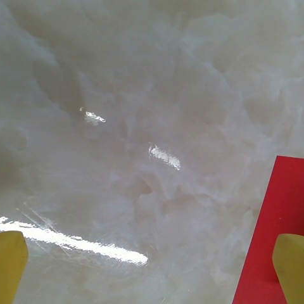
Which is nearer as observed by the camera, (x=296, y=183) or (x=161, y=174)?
(x=161, y=174)

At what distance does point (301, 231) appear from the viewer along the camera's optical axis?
178 mm

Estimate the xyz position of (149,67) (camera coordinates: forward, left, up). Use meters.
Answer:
(0.123, 0.001, 0.042)

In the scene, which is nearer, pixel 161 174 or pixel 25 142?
pixel 25 142

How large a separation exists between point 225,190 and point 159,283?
0.247ft

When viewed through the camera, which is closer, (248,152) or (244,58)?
(244,58)

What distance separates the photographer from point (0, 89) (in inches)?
3.98

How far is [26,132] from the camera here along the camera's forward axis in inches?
4.30

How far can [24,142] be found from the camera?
0.110 metres

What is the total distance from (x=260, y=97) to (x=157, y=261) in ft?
0.402

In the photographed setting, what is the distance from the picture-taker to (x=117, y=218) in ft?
0.456

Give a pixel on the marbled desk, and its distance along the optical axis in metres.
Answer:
(128, 114), 0.125 metres

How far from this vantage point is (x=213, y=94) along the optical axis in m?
0.142

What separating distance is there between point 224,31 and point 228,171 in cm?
8.3

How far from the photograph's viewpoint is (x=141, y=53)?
0.120 m

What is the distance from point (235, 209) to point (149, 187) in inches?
2.82

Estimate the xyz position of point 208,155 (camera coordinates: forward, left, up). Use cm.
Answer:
(15.2, -3.4, -0.2)

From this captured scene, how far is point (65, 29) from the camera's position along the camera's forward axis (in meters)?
0.105
